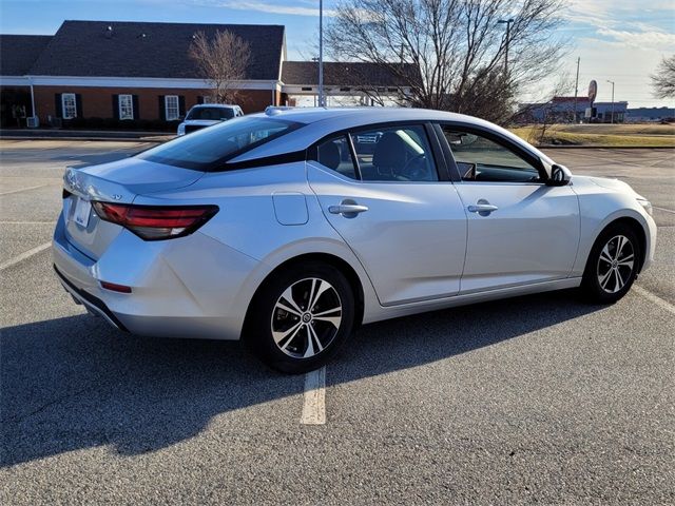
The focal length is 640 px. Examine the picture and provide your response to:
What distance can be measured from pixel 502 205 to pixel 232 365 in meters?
2.20

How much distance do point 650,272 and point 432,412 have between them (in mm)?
4198

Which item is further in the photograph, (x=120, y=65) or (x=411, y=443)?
(x=120, y=65)

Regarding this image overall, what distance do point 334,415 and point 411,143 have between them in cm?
198

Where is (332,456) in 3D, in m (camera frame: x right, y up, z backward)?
(-0.02, -0.98, -3.09)

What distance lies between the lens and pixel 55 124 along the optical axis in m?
44.2

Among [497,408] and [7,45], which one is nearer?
[497,408]

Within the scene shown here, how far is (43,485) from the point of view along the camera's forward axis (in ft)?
9.23

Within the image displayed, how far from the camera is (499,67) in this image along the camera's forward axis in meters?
26.7

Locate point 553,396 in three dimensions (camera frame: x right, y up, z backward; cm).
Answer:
(126, -84, -378)

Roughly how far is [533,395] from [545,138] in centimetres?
3830

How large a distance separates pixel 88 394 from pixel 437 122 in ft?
9.46

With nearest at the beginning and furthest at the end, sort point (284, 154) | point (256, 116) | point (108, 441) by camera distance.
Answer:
point (108, 441) < point (284, 154) < point (256, 116)

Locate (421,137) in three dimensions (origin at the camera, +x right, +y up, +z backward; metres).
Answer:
(0.59, 0.81, -4.52)

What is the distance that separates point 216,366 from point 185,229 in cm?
106

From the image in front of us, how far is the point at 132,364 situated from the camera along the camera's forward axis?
13.5 feet

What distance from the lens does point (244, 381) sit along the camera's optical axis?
154 inches

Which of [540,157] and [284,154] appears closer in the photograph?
[284,154]

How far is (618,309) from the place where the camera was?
17.8 ft

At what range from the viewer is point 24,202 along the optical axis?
419 inches

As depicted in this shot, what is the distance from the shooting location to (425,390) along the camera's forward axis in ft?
12.6

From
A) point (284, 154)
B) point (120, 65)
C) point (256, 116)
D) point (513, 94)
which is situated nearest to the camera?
point (284, 154)

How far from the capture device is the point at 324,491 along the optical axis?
2811 millimetres
